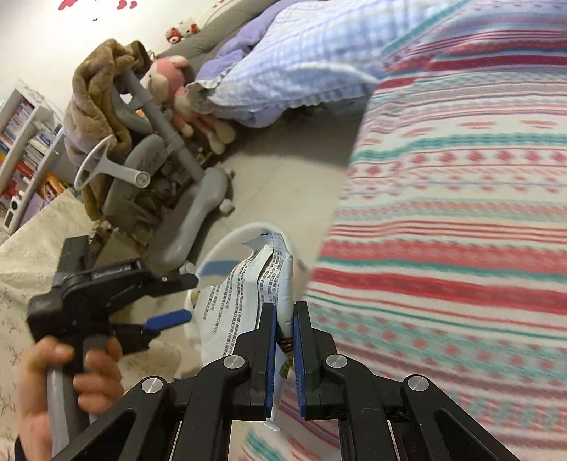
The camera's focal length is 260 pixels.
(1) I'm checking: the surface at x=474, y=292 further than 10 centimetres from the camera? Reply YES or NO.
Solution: YES
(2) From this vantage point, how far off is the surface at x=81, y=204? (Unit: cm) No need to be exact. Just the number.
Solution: 114
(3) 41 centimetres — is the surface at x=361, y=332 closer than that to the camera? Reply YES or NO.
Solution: YES
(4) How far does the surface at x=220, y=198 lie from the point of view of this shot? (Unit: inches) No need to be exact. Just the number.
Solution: 44
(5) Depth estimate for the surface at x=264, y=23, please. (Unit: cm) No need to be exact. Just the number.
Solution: 103
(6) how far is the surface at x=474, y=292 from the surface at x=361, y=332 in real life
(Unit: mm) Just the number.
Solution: 81
